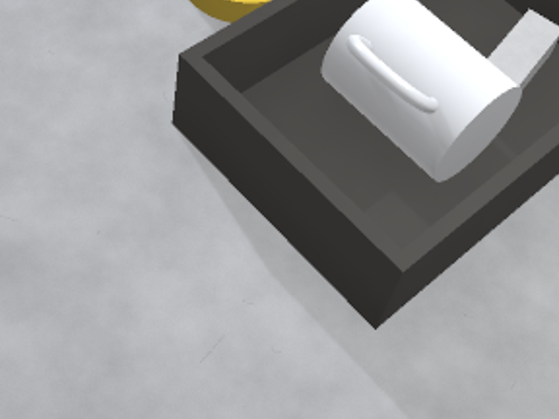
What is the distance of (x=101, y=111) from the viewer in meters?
0.727

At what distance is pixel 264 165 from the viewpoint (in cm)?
66.2

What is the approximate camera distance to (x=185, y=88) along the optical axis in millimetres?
687

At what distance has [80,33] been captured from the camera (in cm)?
76.1

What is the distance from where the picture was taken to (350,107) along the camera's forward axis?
0.756 metres

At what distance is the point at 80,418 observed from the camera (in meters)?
0.613

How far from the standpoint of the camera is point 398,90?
65.0cm

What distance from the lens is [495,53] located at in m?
0.763

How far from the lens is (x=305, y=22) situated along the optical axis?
0.741 metres
